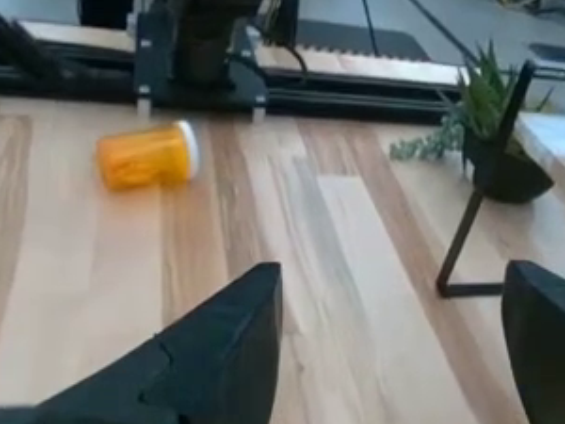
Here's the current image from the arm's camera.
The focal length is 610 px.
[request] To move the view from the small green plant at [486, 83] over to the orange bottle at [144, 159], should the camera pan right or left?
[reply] left
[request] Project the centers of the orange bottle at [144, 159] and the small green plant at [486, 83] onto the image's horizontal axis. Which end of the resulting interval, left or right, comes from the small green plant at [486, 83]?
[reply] right
